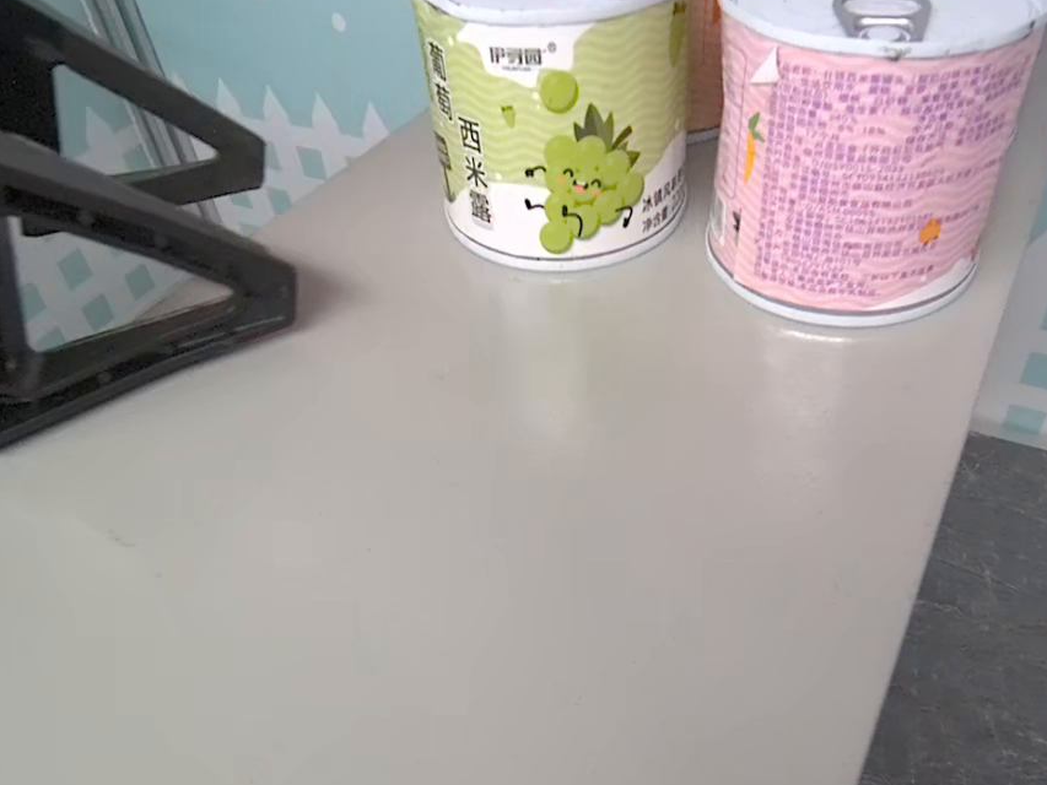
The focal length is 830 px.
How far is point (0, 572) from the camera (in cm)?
16.8
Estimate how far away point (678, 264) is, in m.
0.23
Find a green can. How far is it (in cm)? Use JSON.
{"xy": [550, 87], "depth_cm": 19.9}
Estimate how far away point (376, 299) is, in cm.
22.6
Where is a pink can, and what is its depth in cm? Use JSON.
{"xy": [869, 130], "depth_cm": 17.8}
